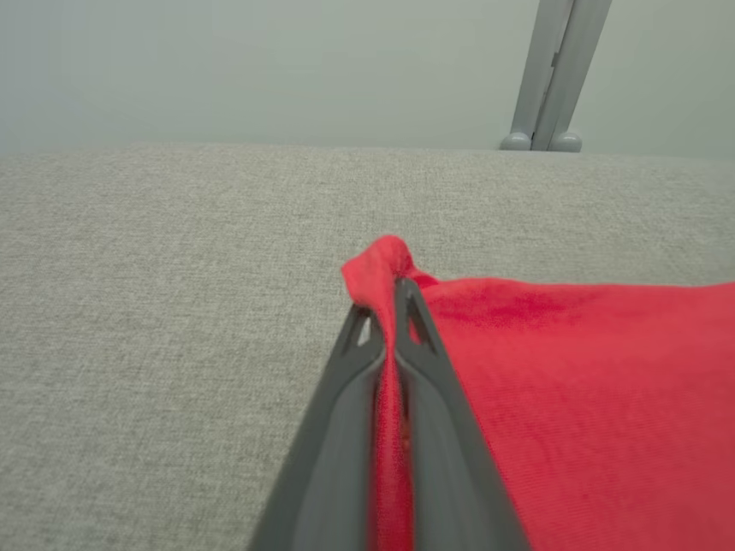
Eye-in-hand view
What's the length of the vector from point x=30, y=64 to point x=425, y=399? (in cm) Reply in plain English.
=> A string stretched from point x=30, y=64 to point x=425, y=399 would measure 63.8 centimeters.
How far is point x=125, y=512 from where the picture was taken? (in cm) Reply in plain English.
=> In camera coordinates, point x=125, y=512 has a depth of 11.3 centimeters.
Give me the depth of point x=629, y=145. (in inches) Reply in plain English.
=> Along the camera's viewing axis, point x=629, y=145 is 20.9 inches out.
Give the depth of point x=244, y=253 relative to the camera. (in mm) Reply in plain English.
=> Point x=244, y=253 appears at a camera distance of 184 millimeters.
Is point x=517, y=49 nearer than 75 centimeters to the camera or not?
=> Yep
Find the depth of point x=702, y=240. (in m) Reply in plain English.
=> From the viewpoint of this photo, point x=702, y=240 is 0.184 meters away.
